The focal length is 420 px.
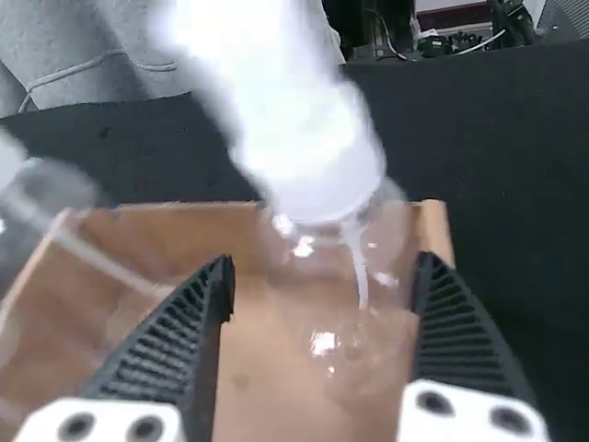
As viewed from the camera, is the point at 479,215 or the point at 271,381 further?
the point at 479,215

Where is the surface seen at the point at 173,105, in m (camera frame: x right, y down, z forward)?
(-0.082, -0.078, 0.296)

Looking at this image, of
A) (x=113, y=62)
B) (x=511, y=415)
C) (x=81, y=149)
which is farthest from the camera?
(x=113, y=62)

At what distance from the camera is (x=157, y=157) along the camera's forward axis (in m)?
0.266

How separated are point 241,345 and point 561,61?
237 mm

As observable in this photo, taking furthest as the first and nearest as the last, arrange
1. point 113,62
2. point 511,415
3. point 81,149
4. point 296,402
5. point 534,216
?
point 113,62
point 81,149
point 534,216
point 296,402
point 511,415

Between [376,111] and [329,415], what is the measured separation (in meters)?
0.170

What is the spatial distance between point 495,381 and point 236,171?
0.608 ft

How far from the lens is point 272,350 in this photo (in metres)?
0.174

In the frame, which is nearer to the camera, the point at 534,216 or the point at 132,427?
the point at 132,427

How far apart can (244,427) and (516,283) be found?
4.75 inches

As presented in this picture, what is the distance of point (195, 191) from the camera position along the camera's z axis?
24.0 cm

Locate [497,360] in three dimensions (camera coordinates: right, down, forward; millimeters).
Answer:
(44, 30, 88)

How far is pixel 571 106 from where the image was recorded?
22.0 cm

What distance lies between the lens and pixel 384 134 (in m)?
0.236

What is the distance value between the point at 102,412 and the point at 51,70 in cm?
49.2

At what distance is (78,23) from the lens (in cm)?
43.1

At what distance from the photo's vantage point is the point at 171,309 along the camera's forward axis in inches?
4.23

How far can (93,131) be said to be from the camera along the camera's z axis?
29.7cm

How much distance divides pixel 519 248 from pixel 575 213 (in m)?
0.031

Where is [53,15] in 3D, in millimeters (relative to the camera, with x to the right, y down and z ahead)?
(-238, -203, 423)

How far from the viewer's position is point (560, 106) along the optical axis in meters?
0.221

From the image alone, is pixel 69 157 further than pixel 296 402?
Yes
